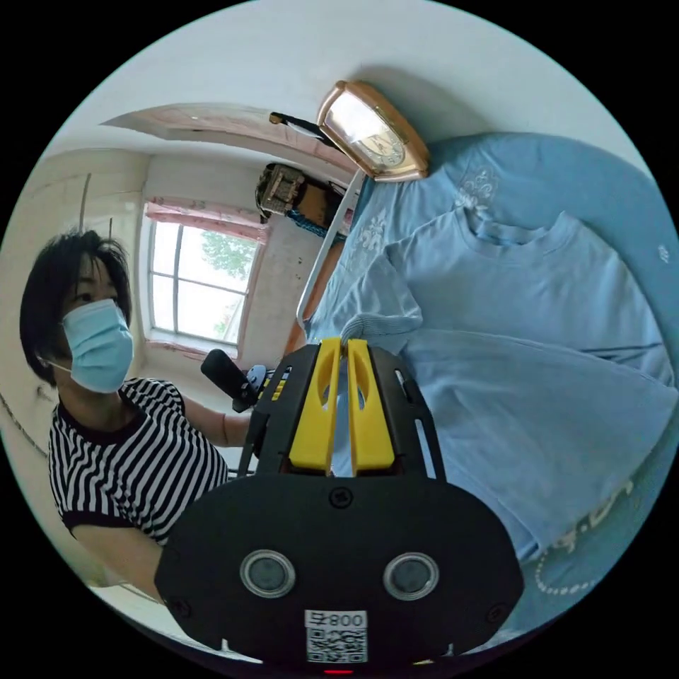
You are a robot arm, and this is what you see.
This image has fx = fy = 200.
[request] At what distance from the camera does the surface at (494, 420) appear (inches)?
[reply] 9.4 in
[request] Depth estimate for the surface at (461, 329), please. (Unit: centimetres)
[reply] 32.6 cm
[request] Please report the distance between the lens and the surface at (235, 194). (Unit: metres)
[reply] 2.135 m
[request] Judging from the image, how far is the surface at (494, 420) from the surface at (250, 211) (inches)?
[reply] 131.6 in
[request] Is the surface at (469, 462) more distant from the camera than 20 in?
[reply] no
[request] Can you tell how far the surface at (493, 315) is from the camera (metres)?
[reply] 0.271 m
